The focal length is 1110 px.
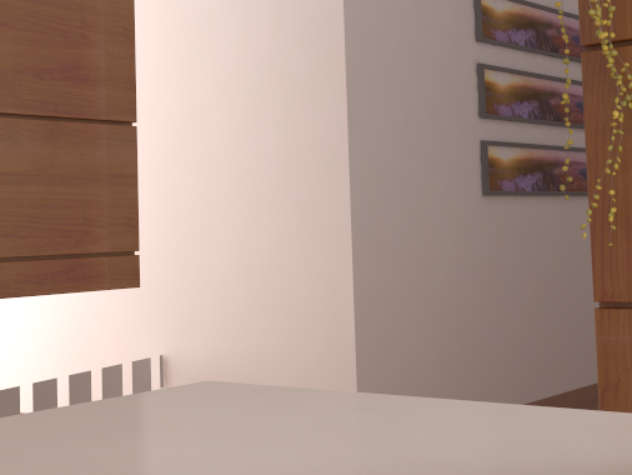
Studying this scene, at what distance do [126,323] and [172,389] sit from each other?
4178mm

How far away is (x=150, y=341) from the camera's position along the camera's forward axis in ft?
16.3

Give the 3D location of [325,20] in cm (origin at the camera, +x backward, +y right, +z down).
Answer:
(-428, 4, -85)

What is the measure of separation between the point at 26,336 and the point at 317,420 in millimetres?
5001

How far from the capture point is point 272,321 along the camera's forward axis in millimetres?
4496

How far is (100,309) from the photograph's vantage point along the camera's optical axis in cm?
520

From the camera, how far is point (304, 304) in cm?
439

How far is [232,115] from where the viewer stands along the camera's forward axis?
462 cm

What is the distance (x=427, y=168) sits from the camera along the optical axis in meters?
4.62

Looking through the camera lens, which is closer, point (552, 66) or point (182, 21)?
point (182, 21)

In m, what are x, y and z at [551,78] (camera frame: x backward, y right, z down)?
(-5.44, 1.18, -0.79)

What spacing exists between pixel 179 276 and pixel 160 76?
0.89m

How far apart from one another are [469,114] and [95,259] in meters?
2.45

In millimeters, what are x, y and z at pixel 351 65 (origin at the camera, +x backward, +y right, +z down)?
(-4247, 137, -664)

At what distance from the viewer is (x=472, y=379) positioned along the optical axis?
483 centimetres

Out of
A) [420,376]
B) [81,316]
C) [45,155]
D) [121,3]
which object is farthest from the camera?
[81,316]

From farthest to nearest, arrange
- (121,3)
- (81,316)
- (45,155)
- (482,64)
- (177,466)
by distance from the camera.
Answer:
1. (81,316)
2. (482,64)
3. (121,3)
4. (45,155)
5. (177,466)

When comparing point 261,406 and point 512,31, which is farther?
point 512,31

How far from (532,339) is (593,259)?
3.61m

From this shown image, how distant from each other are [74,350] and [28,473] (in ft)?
15.7

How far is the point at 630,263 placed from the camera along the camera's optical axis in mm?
1666

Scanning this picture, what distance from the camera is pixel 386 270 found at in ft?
14.4

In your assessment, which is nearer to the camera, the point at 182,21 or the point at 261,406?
the point at 261,406
